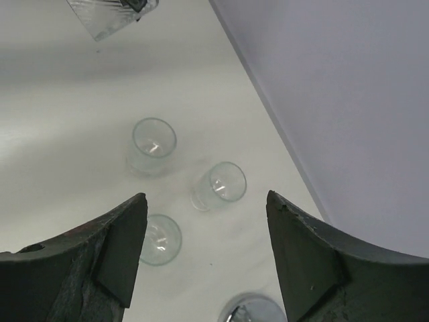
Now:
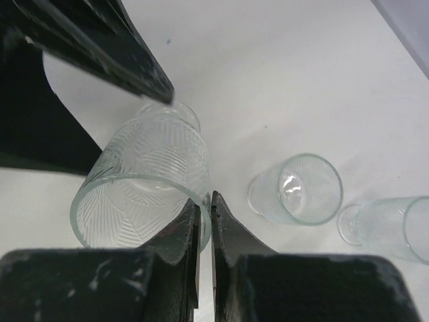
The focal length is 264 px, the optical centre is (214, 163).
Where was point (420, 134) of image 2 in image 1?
[260, 152]
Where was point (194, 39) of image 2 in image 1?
[116, 55]
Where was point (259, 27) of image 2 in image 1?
[164, 61]
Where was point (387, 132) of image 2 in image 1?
[237, 145]
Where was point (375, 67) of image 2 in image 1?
[238, 105]
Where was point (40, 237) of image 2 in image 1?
out of view
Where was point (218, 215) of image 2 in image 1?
on the gripper
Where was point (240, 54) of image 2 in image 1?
[146, 72]
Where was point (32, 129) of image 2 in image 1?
out of view
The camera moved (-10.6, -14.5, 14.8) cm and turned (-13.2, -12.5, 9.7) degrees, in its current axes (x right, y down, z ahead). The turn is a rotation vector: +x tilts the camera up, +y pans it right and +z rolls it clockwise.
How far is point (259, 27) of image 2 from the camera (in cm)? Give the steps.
Same point in image 1: (164, 61)
Lens distortion: small
With the camera's turn undone = (164, 61) rotated by (13.2, 12.5, -9.7) degrees = (196, -7)
Shift in x = 196 - 259 = -63 px
Pixels from centre = 196 - 214 = -18 px
Depth = (focal length · move right - pixels from centre · move ahead) / shift = (264 · (-10.6) - (-18) · 14.8) / (-63) = (-2798.4 - (-266.4)) / (-63) = -2532 / (-63) = 40.2 cm
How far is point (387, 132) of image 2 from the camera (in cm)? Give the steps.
Same point in image 1: (237, 145)
Lens distortion: small
With the camera's turn undone = (237, 145) rotated by (13.2, 12.5, -9.7) degrees = (290, 70)
Shift in x = 290 - 387 = -97 px
Pixels from centre = 290 - 214 = 76 px
Depth = (focal length · move right - pixels from centre · move ahead) / shift = (264 · (-10.6) - 76 · 14.8) / (-97) = (-2798.4 - 1124.8) / (-97) = -3923.2 / (-97) = 40.4 cm
